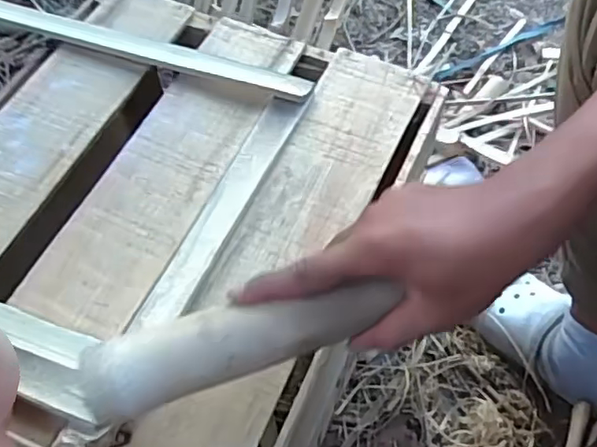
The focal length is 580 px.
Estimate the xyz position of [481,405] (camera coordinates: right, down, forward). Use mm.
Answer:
(215, 214, 686)

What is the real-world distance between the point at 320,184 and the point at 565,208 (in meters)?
0.21

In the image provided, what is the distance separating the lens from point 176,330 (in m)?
0.34

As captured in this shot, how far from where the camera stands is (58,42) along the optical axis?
21.32 inches

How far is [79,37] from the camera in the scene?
54.4 cm

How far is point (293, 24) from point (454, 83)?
311mm

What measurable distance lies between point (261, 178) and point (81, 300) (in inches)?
6.48

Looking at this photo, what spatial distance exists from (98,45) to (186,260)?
243 millimetres

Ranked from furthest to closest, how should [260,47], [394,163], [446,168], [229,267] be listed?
[446,168] > [260,47] > [394,163] > [229,267]

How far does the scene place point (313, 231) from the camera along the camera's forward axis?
0.45 meters

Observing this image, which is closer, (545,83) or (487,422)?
(487,422)

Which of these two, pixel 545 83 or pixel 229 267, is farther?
pixel 545 83

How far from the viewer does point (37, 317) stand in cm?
41.0

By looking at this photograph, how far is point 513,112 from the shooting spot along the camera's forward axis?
0.92m

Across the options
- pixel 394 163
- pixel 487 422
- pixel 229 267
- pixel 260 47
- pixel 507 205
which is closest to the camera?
pixel 507 205

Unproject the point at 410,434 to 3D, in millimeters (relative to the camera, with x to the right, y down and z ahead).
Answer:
(132, 248, 686)

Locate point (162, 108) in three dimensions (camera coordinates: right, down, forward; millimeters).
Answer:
(-119, -101, 512)

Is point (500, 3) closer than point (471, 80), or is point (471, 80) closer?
point (471, 80)

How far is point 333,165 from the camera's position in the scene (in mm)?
483

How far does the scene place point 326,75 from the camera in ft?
1.73

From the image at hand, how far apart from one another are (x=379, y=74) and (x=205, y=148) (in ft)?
0.56

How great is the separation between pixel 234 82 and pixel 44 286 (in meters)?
0.23

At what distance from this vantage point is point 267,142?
0.49 m
